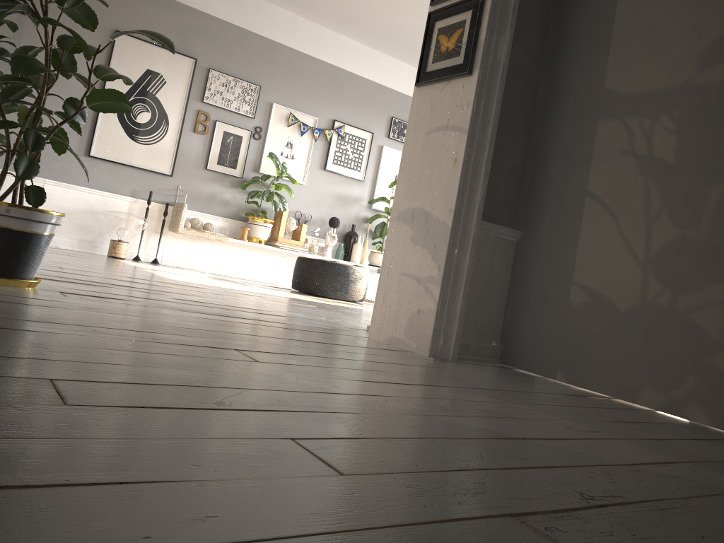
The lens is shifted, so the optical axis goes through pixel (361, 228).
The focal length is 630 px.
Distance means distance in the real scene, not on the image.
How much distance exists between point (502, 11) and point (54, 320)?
2067 millimetres

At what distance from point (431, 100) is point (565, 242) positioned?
0.85m

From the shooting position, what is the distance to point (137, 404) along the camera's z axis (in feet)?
3.37

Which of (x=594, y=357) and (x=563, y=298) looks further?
(x=563, y=298)

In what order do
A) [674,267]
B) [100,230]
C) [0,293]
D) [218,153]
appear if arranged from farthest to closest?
[218,153] → [100,230] → [674,267] → [0,293]

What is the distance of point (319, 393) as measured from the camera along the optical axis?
1.39 m

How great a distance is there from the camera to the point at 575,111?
269 cm

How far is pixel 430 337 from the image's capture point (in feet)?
8.23

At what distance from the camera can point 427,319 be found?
2547mm

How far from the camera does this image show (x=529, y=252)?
275 cm

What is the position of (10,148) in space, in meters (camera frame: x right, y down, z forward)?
(-1.32, -0.30, 2.35)

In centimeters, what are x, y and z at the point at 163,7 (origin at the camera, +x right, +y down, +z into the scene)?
(-197, -219, 620)

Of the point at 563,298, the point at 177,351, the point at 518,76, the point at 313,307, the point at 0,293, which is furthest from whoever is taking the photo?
the point at 313,307

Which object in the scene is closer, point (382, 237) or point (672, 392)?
point (672, 392)

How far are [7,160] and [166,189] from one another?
4032mm

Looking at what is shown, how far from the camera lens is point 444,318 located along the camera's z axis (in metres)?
2.53

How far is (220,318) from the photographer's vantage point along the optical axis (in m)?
2.49

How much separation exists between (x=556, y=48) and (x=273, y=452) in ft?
8.10

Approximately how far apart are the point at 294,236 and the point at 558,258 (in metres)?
4.67

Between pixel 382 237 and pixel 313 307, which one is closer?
pixel 313 307

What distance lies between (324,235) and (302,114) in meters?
1.42

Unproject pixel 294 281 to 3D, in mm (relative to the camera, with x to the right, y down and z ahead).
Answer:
(-637, 500, 5898)

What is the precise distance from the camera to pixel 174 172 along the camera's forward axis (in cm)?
634
